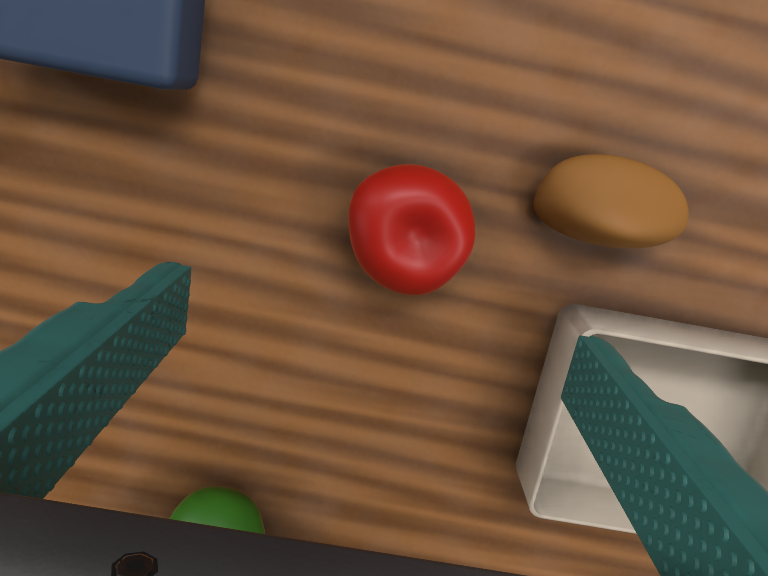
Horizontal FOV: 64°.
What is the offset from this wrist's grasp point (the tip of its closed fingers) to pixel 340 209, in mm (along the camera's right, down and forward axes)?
(-26, -64, 176)

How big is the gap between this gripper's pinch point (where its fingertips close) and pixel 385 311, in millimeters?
196

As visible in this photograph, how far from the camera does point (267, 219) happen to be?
1.266 ft

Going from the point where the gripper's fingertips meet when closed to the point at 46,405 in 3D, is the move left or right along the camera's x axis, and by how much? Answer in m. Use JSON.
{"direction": "left", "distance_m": 0.063}

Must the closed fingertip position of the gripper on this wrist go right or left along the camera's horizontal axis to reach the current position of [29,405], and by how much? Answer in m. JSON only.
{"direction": "left", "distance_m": 0.063}

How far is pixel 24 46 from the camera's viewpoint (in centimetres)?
31.0

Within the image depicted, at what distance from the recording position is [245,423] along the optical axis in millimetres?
429

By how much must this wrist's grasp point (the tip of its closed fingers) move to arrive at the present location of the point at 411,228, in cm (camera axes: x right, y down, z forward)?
(1.6, -4.8, 13.4)

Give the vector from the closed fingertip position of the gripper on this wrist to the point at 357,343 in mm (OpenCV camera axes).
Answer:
(-17, 21, 202)

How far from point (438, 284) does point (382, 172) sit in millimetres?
70

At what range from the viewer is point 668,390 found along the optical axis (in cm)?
41.5

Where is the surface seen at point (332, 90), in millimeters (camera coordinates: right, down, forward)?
(-30, -116, 363)

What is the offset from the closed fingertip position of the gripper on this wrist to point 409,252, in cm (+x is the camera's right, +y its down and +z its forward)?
(1.5, -3.5, 13.5)

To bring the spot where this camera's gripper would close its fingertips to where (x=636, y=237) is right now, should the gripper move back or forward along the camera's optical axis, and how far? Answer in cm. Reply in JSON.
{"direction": "forward", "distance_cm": 12.9}

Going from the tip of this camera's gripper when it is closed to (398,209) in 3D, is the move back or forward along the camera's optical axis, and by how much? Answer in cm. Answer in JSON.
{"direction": "forward", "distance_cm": 12.1}

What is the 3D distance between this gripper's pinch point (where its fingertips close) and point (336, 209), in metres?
0.189

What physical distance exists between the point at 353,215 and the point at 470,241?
0.216ft

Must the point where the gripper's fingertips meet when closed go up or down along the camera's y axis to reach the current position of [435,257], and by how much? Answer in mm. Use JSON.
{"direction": "up", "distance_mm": 32}

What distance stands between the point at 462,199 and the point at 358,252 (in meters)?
0.065

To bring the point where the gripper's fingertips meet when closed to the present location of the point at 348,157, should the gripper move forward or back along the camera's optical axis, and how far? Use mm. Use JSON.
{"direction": "forward", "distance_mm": 166}
